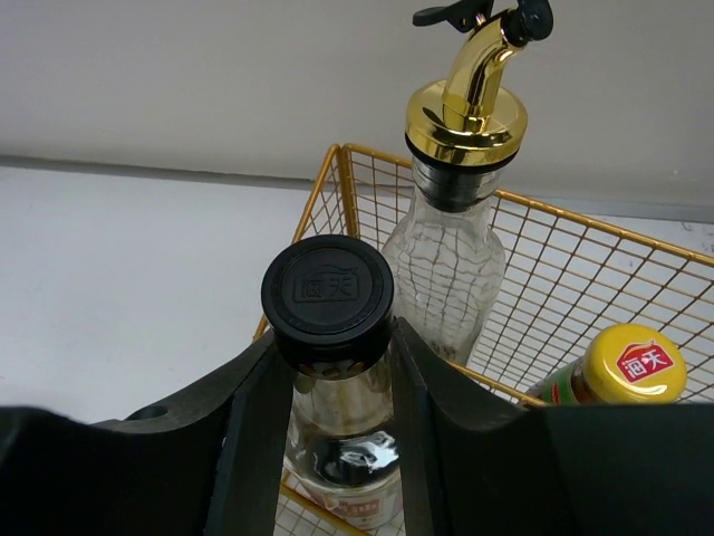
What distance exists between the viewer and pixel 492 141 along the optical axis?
121mm

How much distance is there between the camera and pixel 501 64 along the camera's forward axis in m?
0.11

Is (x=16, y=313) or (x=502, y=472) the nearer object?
(x=502, y=472)

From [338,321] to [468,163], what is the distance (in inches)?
2.33

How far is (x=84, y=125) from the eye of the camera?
1.791 feet

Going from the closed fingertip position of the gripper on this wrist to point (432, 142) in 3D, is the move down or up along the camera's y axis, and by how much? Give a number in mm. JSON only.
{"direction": "up", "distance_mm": 55}

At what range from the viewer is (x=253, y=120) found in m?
0.49

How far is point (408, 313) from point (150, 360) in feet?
1.10

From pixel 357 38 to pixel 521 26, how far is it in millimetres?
342

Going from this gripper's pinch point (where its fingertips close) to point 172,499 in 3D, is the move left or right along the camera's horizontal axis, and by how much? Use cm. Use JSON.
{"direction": "left", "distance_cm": 1.9}

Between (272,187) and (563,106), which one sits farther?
(272,187)

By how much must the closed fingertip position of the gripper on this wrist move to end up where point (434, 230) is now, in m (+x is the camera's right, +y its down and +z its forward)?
(0.032, -0.034, 0.009)

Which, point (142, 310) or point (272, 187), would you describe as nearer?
point (142, 310)

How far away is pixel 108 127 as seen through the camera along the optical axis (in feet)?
1.78

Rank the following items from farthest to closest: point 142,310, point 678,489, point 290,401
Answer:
1. point 142,310
2. point 290,401
3. point 678,489

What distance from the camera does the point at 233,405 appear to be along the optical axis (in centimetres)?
7.9

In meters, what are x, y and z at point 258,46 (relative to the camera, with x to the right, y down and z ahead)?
(-0.097, -0.216, 0.420)

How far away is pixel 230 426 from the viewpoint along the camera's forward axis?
2.89 inches

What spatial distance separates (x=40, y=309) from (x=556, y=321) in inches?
20.85

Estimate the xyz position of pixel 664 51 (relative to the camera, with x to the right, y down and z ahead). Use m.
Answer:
(0.255, -0.183, 0.364)

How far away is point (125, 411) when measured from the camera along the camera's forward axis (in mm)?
399

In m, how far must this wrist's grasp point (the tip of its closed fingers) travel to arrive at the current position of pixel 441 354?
0.07

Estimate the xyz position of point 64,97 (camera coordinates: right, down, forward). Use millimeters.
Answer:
(-348, -204, 514)

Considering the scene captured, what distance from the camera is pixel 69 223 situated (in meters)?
0.53

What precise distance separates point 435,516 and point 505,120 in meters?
0.10

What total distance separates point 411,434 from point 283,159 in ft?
1.61

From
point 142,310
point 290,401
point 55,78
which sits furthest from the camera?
point 55,78
